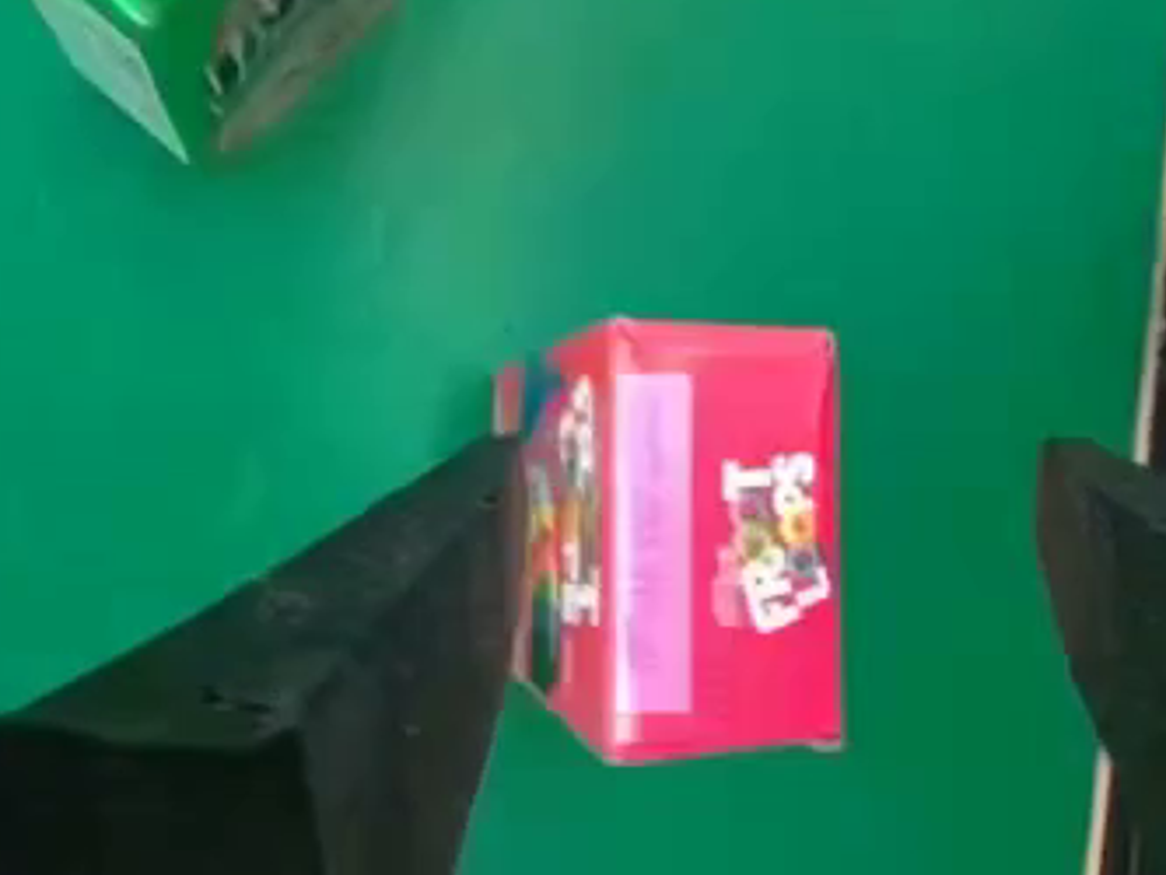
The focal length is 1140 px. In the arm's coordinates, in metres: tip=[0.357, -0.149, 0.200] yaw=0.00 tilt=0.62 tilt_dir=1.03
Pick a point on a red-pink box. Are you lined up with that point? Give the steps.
Red-pink box: at (667, 414)
Spot straight below the gripper: (462, 486)
Gap right in the image ≈ 0.014 m
Gap up in the image ≈ 0.012 m
Image right, in the arm's axes = (cos(yaw), sin(yaw)) = (cos(0.00), sin(0.00)) = (1.000, 0.000)
Image up, in the arm's axes = (-sin(yaw), cos(yaw)) = (0.000, 1.000)
Move = gap right × image right + gap up × image up = 0.014 × (1.000, 0.000) + 0.012 × (0.000, 1.000) = (0.014, 0.012) m
Goal = tip + move = (0.357, -0.149) + (0.014, 0.012) = (0.371, -0.137) m
Distance to move = √(0.014² + 0.012²) = 0.018 m
Lined up (within 0.02 m)? 0.018 < 0.02, so yes
